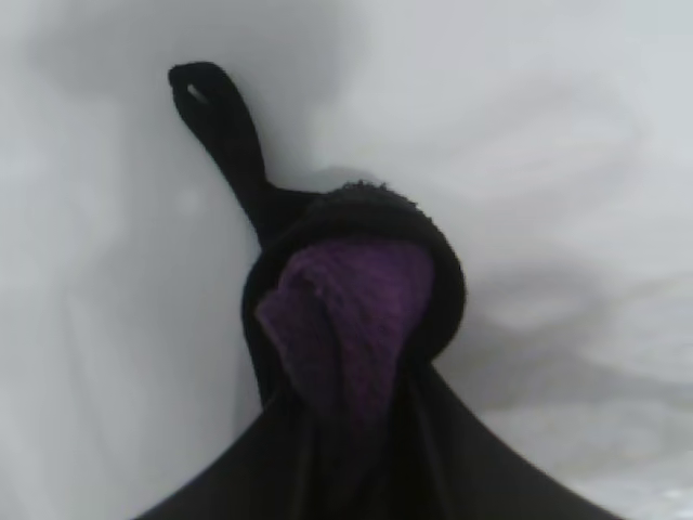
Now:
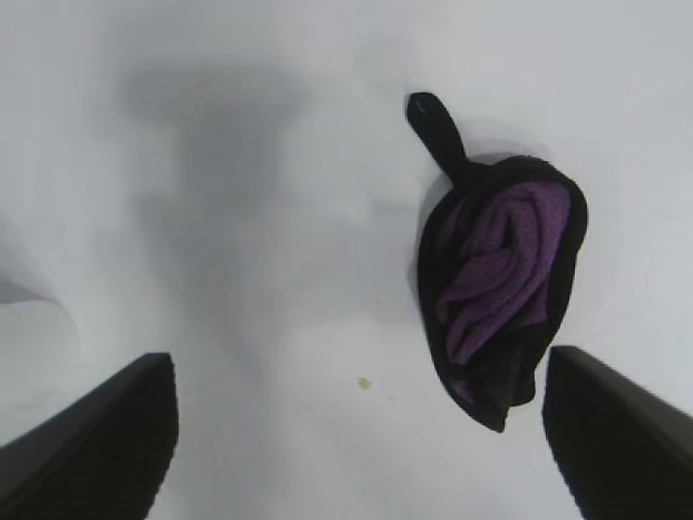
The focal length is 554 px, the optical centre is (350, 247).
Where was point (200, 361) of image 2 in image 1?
out of view
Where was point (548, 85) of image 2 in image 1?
out of view
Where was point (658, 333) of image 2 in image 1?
out of view
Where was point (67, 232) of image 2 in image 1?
out of view
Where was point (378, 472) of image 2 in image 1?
out of view
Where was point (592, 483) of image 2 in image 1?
on the gripper
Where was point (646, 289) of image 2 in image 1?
out of view
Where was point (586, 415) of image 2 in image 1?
on the gripper
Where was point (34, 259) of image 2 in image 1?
out of view
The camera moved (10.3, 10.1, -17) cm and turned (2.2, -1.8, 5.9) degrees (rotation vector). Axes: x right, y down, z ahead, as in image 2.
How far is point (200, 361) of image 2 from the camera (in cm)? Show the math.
In image 1: out of view, so can't triangulate
Depth by eye: about 30.5 cm
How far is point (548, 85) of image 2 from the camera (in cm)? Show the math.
In image 1: out of view, so can't triangulate
Depth by eye: about 25.1 cm
